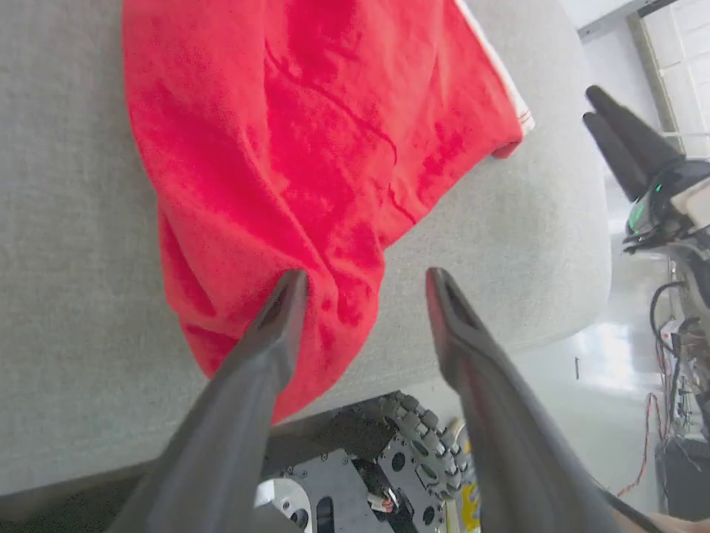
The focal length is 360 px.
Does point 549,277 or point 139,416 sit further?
point 549,277

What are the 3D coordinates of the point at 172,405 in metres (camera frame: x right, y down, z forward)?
(-0.079, 0.060, 0.158)

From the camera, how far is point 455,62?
0.788ft

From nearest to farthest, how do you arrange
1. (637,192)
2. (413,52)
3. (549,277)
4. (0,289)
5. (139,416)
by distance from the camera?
(0,289) → (139,416) → (413,52) → (637,192) → (549,277)

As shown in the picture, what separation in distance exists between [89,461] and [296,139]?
0.506 feet

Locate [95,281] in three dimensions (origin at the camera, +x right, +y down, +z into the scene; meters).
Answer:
(-0.098, 0.006, 0.134)

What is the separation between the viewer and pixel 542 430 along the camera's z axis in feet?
0.20

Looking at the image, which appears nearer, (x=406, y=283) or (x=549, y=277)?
(x=406, y=283)

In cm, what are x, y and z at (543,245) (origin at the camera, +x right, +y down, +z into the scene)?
(18.7, -2.1, 35.7)

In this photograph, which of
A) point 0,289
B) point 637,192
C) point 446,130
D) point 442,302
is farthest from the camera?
point 637,192

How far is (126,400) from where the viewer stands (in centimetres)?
14.5

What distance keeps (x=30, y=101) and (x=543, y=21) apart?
47.0 cm

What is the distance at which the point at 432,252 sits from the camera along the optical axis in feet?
0.81

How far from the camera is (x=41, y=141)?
11.8cm

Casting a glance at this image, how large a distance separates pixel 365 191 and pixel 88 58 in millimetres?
116

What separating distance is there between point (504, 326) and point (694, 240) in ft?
0.49

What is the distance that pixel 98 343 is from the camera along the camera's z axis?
137 millimetres

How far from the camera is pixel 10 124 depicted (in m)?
0.11

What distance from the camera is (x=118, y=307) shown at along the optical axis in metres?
0.14

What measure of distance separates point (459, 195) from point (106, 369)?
0.23 meters

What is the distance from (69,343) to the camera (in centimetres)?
13.2

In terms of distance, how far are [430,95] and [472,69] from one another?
0.05 metres

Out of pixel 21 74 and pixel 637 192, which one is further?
pixel 637 192
